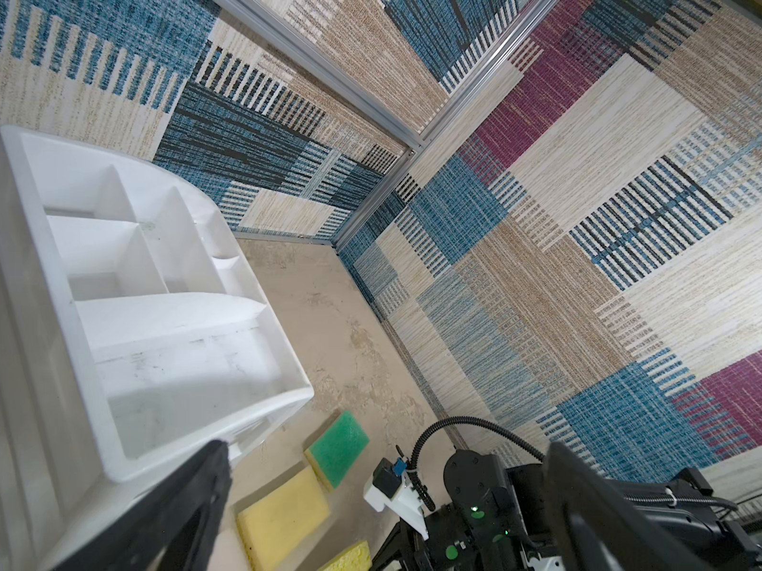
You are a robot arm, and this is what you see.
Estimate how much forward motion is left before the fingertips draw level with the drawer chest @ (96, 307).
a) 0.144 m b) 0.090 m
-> b
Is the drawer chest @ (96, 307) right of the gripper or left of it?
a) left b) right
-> a
